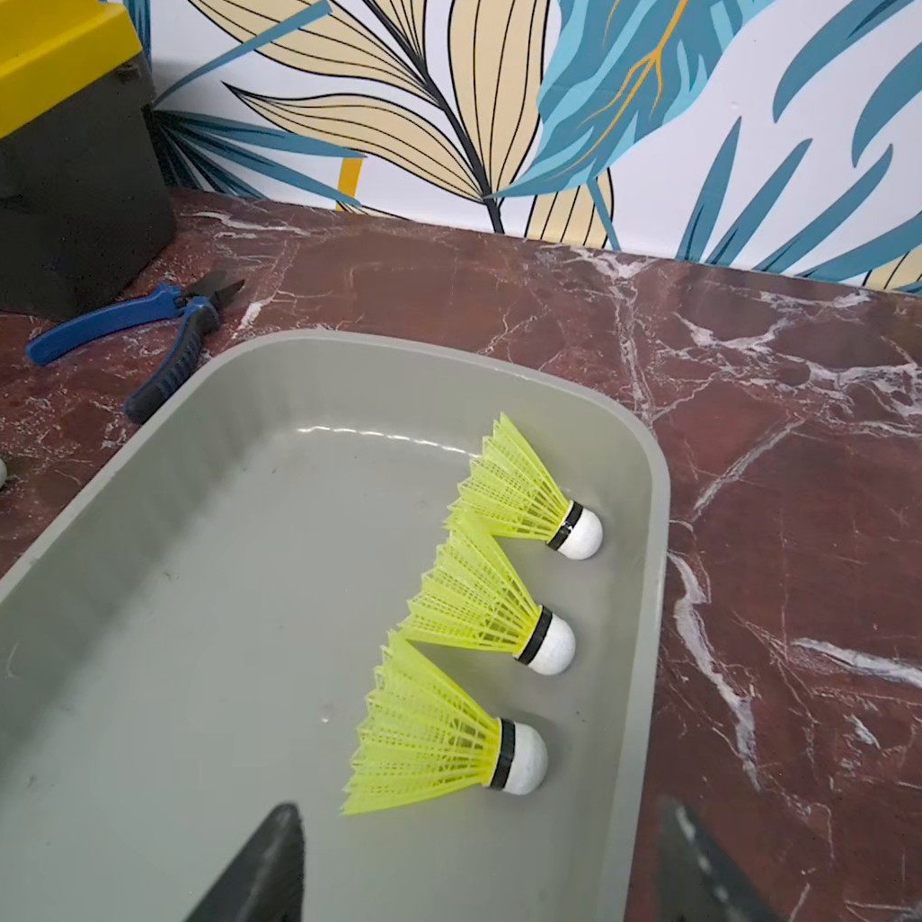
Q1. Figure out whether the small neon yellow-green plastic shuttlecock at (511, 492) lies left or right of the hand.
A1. right

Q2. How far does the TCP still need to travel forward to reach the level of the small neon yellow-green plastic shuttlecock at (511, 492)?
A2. 210 mm

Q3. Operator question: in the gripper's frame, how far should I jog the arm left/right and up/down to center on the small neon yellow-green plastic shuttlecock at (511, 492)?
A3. 15 mm right; 50 mm down

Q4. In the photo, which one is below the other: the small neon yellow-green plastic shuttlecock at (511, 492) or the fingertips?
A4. the fingertips

